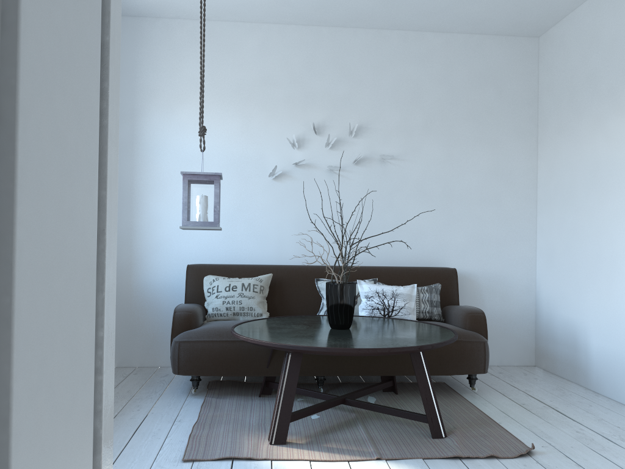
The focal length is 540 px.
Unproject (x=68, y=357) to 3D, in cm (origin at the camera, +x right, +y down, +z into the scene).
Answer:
(-25, 12, 56)

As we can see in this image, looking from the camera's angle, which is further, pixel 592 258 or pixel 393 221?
pixel 393 221

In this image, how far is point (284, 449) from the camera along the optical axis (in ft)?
8.51

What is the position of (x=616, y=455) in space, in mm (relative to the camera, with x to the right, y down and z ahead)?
(1456, 1011, 2590)

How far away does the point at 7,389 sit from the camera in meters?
0.43

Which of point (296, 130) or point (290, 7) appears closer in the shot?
point (290, 7)

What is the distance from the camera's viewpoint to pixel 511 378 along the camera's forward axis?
4.11m

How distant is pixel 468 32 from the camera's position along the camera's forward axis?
4.57m

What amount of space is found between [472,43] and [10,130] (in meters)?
4.74

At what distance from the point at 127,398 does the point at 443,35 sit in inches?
147

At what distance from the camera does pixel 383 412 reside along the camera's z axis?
2.98 meters

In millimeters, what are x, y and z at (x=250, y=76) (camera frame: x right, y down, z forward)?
(-507, -1377, 4427)

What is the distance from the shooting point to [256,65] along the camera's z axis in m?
4.43

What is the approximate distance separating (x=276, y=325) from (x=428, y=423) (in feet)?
3.41

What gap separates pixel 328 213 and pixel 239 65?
55.3 inches

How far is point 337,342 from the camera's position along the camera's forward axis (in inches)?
106

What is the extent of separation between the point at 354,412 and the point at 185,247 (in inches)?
78.4

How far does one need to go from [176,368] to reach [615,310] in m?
2.90

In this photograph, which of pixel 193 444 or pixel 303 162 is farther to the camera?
pixel 303 162

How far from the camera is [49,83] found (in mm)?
496

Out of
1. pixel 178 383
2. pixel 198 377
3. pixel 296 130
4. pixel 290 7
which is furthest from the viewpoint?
pixel 296 130

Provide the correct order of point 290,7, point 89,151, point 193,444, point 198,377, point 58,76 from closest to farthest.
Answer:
point 58,76
point 89,151
point 193,444
point 198,377
point 290,7

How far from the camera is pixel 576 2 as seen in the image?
3995 mm
